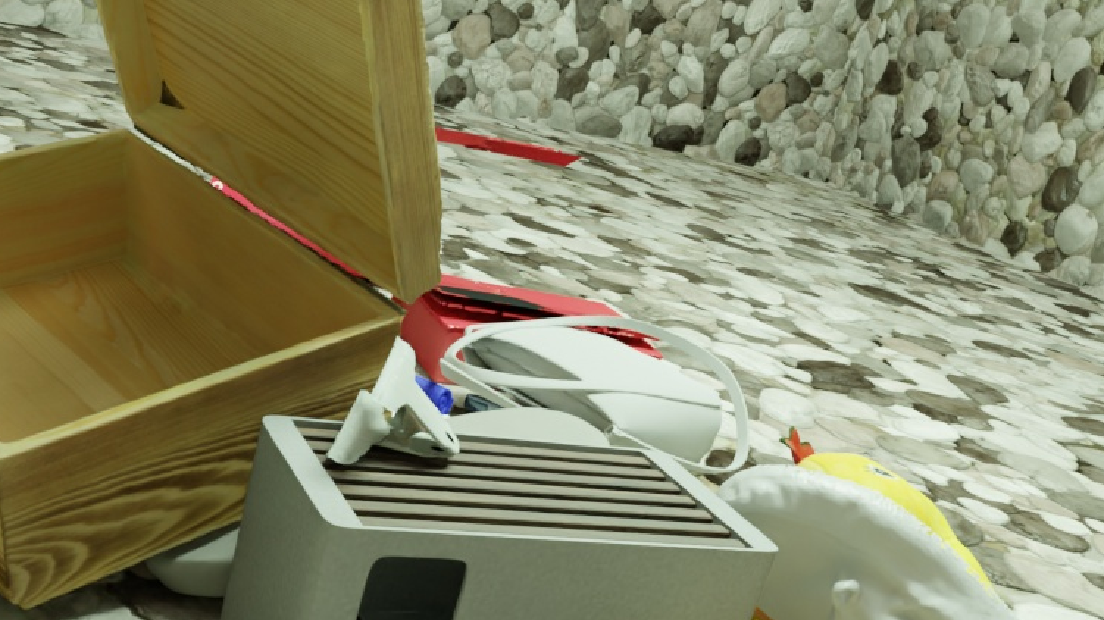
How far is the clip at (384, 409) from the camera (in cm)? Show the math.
Edge pixels: (327, 452), (458, 451)
Actual size parallel to the image plane ≈ 6.2 cm
Apparent size = √((458 - 327)² + (452 - 451)²) = 131 px
Focal length ≈ 1350 px
Distance from the camera = focal length × actual size / apparent size = 1350 × 6.2 / 131 = 63.9 cm
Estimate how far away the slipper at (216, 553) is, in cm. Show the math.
Edge pixels: (156, 580), (567, 416)
Actual size parallel to the image plane ≈ 24.5 cm
Apparent size = √((567 - 156)² + (580 - 416)²) = 443 px
Distance from the camera = focal length × actual size / apparent size = 1350 × 24.5 / 443 = 74.7 cm
